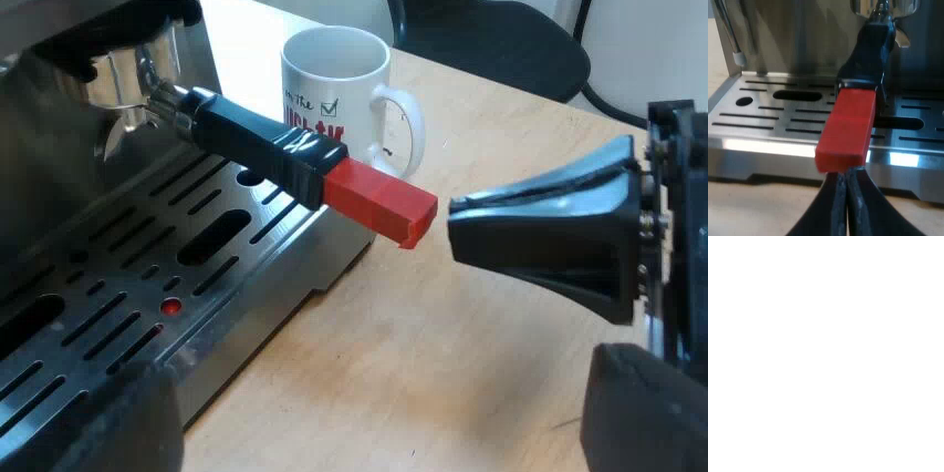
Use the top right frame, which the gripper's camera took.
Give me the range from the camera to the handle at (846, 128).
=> 5.4 inches
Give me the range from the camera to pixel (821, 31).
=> 13.0 inches
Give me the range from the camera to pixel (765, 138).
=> 11.5 inches
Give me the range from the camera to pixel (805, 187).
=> 12.2 inches
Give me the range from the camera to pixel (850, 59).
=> 6.9 inches
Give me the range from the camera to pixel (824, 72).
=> 14.2 inches
